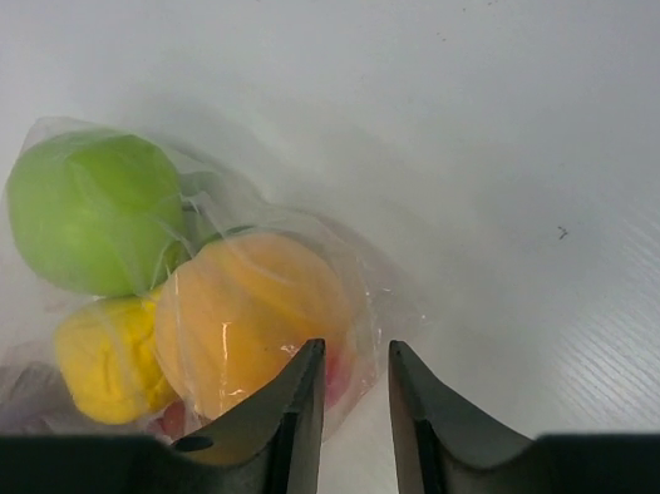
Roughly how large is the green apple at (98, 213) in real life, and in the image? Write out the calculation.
Physical size ≈ 7.1 cm
Edges: (11, 225), (180, 203)
Size in the image = √((180 - 11)² + (225 - 203)²) = 170 px
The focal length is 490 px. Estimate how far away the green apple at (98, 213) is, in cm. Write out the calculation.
Depth = focal length · physical size / size in the image = 490 · 7.1 / 170 = 20.5 cm
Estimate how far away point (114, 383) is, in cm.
21.6
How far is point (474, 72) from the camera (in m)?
0.22
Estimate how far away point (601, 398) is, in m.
0.20
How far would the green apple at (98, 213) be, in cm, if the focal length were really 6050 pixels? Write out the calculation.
Depth = focal length · physical size / size in the image = 6050 · 7.1 / 170 = 252.7 cm
